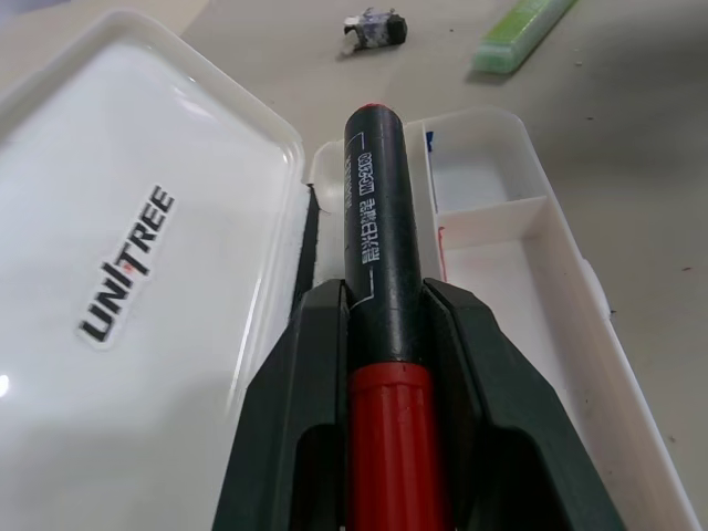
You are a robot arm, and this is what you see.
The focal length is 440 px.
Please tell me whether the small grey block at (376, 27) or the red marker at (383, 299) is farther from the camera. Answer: The small grey block
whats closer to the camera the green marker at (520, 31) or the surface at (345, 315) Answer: The surface at (345, 315)
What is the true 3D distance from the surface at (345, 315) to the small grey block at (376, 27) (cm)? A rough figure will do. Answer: 24 cm
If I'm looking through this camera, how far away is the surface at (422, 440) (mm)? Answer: 69 mm
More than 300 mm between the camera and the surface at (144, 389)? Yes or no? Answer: No
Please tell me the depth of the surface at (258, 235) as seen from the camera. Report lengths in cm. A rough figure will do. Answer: 16 cm
